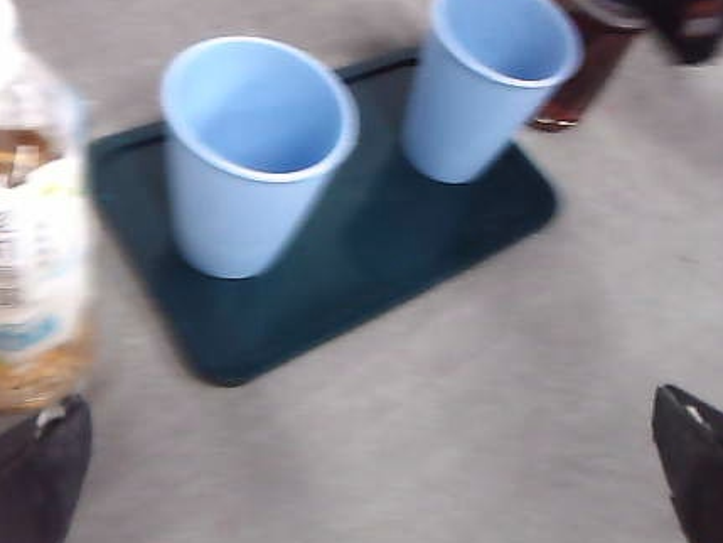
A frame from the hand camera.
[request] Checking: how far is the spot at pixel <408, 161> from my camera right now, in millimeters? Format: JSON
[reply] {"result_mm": 488}
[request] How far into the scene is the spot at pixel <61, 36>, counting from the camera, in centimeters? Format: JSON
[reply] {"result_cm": 46.8}
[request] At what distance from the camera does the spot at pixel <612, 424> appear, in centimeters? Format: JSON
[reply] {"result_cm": 43.4}
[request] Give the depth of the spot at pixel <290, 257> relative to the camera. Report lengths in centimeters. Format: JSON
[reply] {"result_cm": 42.9}
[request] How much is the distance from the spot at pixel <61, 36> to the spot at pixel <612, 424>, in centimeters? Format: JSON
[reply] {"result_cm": 40.0}
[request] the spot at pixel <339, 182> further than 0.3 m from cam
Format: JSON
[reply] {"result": true}
